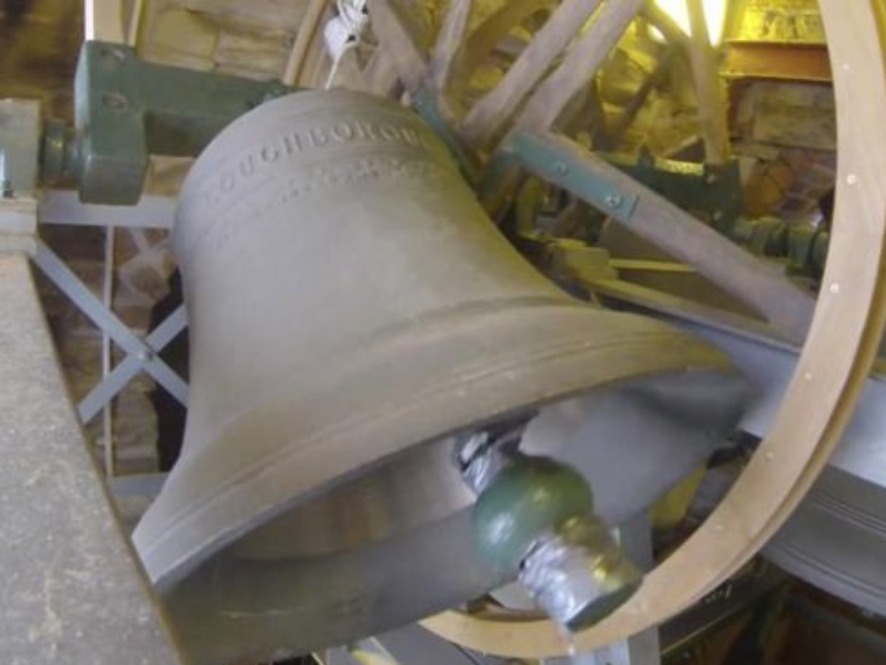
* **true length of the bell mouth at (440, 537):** 0.88 meters
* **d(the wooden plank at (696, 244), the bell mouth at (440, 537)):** 0.61 meters
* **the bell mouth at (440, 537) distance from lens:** 2.19 meters
